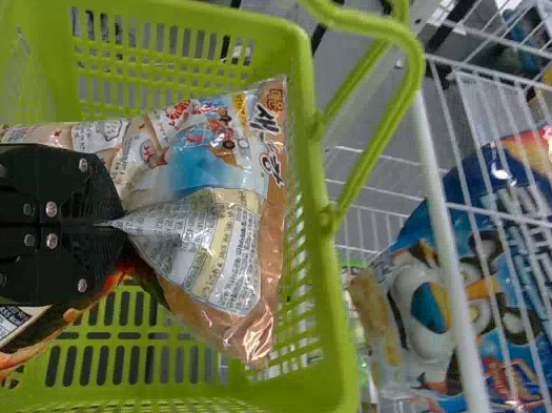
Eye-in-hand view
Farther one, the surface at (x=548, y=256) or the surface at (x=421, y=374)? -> the surface at (x=421, y=374)
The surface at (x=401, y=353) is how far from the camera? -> 18.3 inches
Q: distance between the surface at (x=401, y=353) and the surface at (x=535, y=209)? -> 8.1 inches
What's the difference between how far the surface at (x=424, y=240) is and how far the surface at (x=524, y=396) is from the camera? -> 4.6 inches
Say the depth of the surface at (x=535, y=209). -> 15.5 inches
